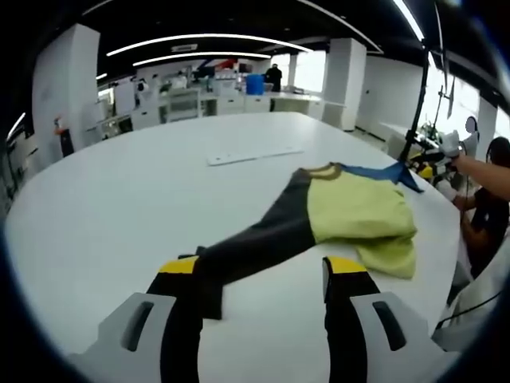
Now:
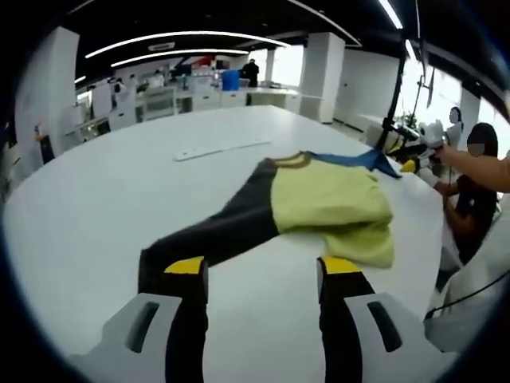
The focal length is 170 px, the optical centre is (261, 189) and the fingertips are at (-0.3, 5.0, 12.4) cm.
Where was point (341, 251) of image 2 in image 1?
[370, 263]
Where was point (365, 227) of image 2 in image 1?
[392, 240]
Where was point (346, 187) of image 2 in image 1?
[376, 202]
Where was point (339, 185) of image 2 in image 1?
[369, 199]
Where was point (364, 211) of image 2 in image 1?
[393, 226]
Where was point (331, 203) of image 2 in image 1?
[363, 216]
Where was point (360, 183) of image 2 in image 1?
[388, 197]
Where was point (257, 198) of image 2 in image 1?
[294, 208]
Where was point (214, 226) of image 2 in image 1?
[257, 236]
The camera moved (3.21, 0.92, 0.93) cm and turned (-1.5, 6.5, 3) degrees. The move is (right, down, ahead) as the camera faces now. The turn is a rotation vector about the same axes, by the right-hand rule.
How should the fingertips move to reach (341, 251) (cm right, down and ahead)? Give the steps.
Match in image 1: (370, 263)
Lens distortion: too large to triangulate
Depth ≈ 20.0 cm
Right of the camera ≈ 10.7 cm
Down from the camera ≈ 8.3 cm
Offset = (right, down, depth) − fingertips = (10.7, 8.3, 20.0) − (-0.3, 5.0, 12.4) = (11.0, 3.3, 7.6) cm
Between the fingers? no
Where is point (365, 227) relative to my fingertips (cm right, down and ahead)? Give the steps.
Match in image 1: (392, 240)
Lens distortion: too large to triangulate
Depth ≈ 21.9 cm
Right of the camera ≈ 15.8 cm
Down from the camera ≈ 5.6 cm
Offset = (right, down, depth) − fingertips = (15.8, 5.6, 21.9) − (-0.3, 5.0, 12.4) = (16.1, 0.6, 9.5) cm
Between the fingers? no
